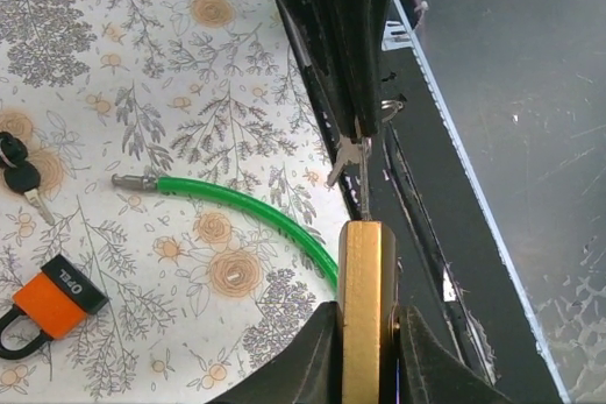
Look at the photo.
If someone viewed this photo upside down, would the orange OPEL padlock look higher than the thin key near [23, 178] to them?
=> yes
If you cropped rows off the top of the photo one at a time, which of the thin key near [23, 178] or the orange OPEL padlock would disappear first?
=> the thin key
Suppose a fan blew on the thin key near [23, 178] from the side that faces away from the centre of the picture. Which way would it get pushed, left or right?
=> right
